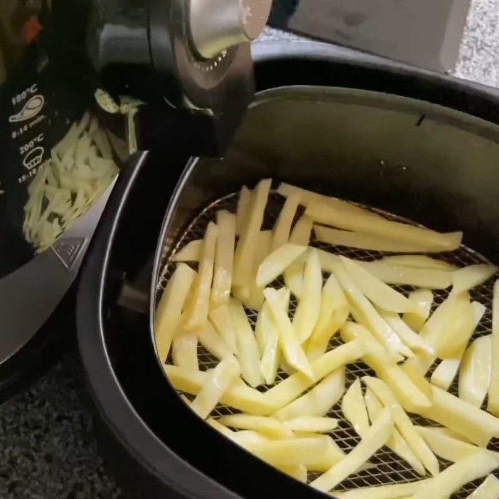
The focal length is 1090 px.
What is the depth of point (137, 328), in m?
0.458
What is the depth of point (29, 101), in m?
0.386
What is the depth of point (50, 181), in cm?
41.7
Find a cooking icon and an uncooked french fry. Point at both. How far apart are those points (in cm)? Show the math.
Cooking icon: at (29, 109), depth ≈ 38.8 cm
Uncooked french fry: at (382, 227), depth ≈ 58.2 cm
Gap in the image plane ≈ 15.4 cm
Depth gap = 58.2 - 38.8 = 19.4 cm
Straight-line distance = sqrt(gap in the image plane^2 + depth gap^2) = sqrt(15.4^2 + 19.4^2) = 24.8 cm
